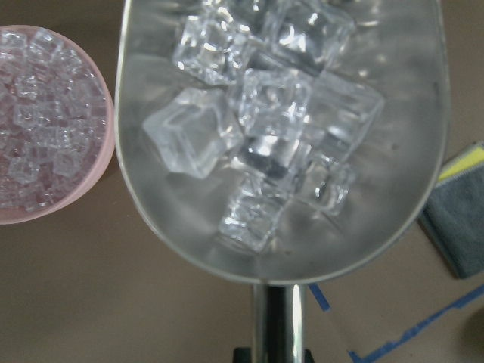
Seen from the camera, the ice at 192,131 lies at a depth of 6.4 in.
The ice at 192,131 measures 1.5 in across.
